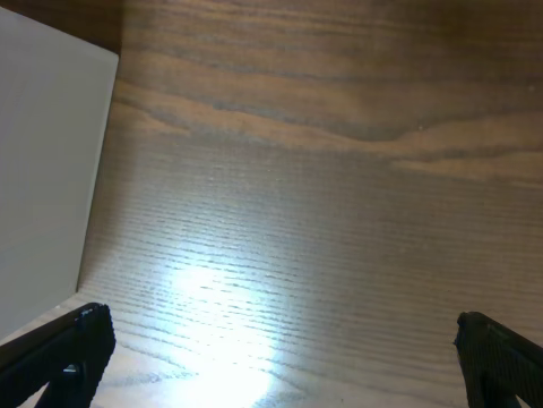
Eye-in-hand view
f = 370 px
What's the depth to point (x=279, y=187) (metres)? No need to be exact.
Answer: 0.26 metres.
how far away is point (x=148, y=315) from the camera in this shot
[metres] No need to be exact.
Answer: 0.29 metres.
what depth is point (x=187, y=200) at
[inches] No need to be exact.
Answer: 11 inches.
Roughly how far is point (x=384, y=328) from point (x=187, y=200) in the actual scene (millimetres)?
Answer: 170 millimetres.
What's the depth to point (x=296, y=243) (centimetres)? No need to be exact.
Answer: 26 centimetres.
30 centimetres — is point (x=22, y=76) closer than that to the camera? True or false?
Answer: True.
